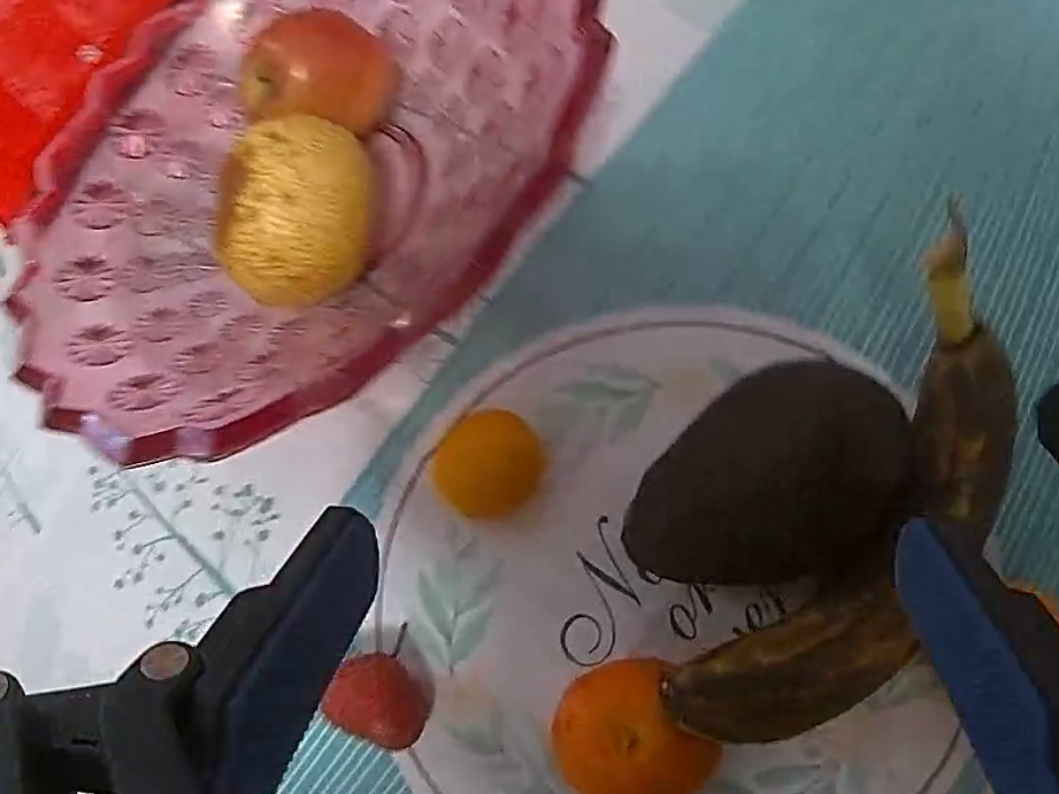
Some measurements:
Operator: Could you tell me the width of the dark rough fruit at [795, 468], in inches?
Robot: Approximately 2.9 inches.
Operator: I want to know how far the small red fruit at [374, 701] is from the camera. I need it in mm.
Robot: Depth: 172 millimeters.
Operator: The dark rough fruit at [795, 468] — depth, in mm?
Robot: About 172 millimeters from the camera.
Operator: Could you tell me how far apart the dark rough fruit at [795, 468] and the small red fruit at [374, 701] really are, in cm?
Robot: About 13.5 centimeters, straight-line.
